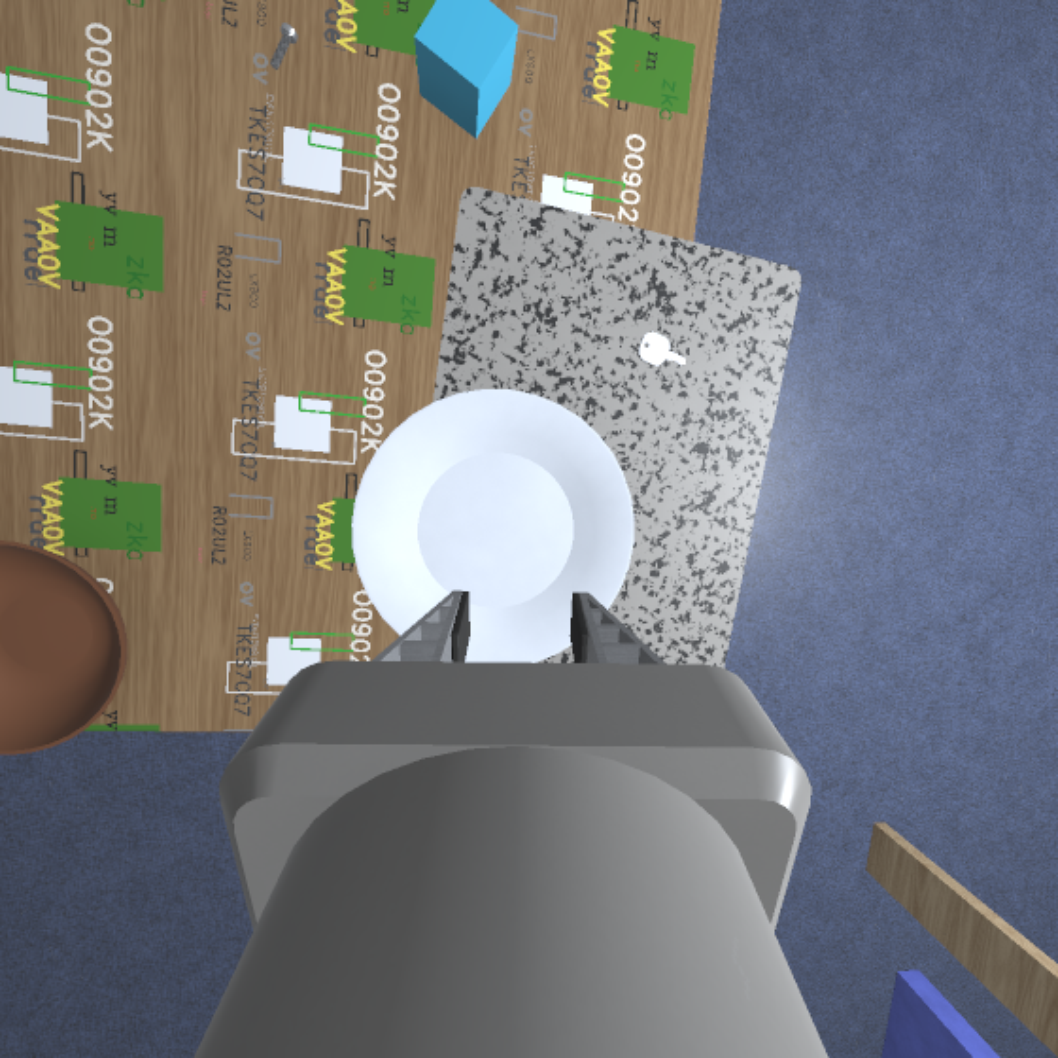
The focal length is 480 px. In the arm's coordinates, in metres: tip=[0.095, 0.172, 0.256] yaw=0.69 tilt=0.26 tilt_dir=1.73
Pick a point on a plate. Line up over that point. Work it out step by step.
Plate: at (494, 520)
Spot straight below the gripper: (481, 527)
Gap right in the picture ≈ 0.011 m
Gap up in the picture ≈ 0.007 m
Picture right, in the arm's axes = (cos(yaw), sin(yaw)) = (cos(0.69), sin(0.69)) = (0.771, 0.637)
Picture up, in the arm's axes = (-sin(yaw), cos(yaw)) = (-0.637, 0.771)
Move = gap right · picture right + gap up · picture up = 0.011 · (0.771, 0.637) + 0.007 · (-0.637, 0.771) = (0.004, 0.012) m
Goal = tip + move = (0.095, 0.172) + (0.004, 0.012) = (0.099, 0.184) m
Distance to move = √(0.004² + 0.012²) = 0.013 m
Lined up to begin with (within 0.02 m)? 0.013 < 0.02, so yes
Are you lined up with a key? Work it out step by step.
Key: at (658, 350)
Spot straight below the gripper: (481, 527)
Gap right in the picture ≈ 0.157 m
Gap up in the picture ≈ 0.159 m
Picture right, in the arm's axes = (cos(yaw), sin(yaw)) = (cos(0.69), sin(0.69)) = (0.771, 0.637)
Picture up, in the arm's axes = (-sin(yaw), cos(yaw)) = (-0.637, 0.771)
Move = gap right · picture right + gap up · picture up = 0.157 · (0.771, 0.637) + 0.159 · (-0.637, 0.771) = (0.020, 0.223) m
Goal = tip + move = (0.095, 0.172) + (0.020, 0.223) = (0.115, 0.395) m
Distance to move = √(0.020² + 0.223²) = 0.224 m
Lined up (within 0.02 m)? 0.224 ≥ 0.02, so no
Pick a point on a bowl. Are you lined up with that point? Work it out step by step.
Bowl: at (53, 648)
Spot straight below the gripper: (481, 527)
Gap right in the picture ≈ -0.343 m
Gap up in the picture ≈ -0.097 m
Picture right, in the arm's axes = (cos(yaw), sin(yaw)) = (cos(0.69), sin(0.69)) = (0.771, 0.637)
Picture up, in the arm's axes = (-sin(yaw), cos(yaw)) = (-0.637, 0.771)
Move = gap right · picture right + gap up · picture up = -0.343 · (0.771, 0.637) + (-0.097) · (-0.637, 0.771) = (-0.203, -0.293) m
Goal = tip + move = (0.095, 0.172) + (-0.203, -0.293) = (-0.108, -0.121) m
Distance to move = √((-0.203)² + (-0.293)²) = 0.356 m
Lined up (within 0.02 m)? 0.356 ≥ 0.02, so no
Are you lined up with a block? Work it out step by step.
Block: at (465, 59)
Spot straight below the gripper: (481, 527)
Gap right in the picture ≈ -0.014 m
Gap up in the picture ≈ 0.336 m
Picture right, in the arm's axes = (cos(yaw), sin(yaw)) = (cos(0.69), sin(0.69)) = (0.771, 0.637)
Picture up, in the arm's axes = (-sin(yaw), cos(yaw)) = (-0.637, 0.771)
Move = gap right · picture right + gap up · picture up = -0.014 · (0.771, 0.637) + 0.336 · (-0.637, 0.771) = (-0.225, 0.250) m
Goal = tip + move = (0.095, 0.172) + (-0.225, 0.250) = (-0.130, 0.422) m
Distance to move = √((-0.225)² + 0.250²) = 0.336 m
Lined up (within 0.02 m)? 0.336 ≥ 0.02, so no
